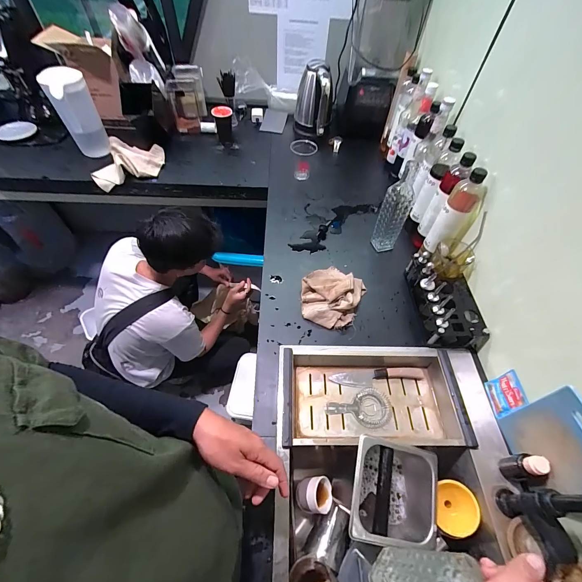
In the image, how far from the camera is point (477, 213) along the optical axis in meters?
0.690

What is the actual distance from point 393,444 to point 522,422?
0.230 m

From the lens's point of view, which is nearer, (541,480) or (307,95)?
(541,480)

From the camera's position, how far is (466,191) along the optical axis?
0.672 meters

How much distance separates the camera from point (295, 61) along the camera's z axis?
1360 mm

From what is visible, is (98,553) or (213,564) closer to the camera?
(98,553)

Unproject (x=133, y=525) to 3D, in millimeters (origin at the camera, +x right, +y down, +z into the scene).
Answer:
(-122, 182, 221)

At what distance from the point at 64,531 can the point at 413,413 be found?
2.072ft

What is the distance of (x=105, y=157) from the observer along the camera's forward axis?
1.016m

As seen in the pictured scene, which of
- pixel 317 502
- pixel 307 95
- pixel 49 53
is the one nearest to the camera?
pixel 317 502

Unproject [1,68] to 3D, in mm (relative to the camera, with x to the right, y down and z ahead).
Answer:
(-951, -730, 987)

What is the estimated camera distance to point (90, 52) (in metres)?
0.925

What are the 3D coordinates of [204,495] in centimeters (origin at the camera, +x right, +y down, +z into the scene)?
(-10.6, 25.3, 35.2)

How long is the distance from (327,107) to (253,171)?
400mm

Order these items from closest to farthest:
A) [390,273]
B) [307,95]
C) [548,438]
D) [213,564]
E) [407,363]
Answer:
[213,564] < [548,438] < [407,363] < [390,273] < [307,95]

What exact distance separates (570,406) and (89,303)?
2.071 meters

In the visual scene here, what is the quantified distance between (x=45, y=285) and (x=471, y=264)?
219.6 centimetres

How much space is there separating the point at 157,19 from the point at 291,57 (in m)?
0.610

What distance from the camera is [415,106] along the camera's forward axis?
0.973 m

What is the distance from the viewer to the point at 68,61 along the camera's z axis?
951mm

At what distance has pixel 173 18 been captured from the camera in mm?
947

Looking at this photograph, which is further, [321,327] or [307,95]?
[307,95]

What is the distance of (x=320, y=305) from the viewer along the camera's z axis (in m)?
0.729
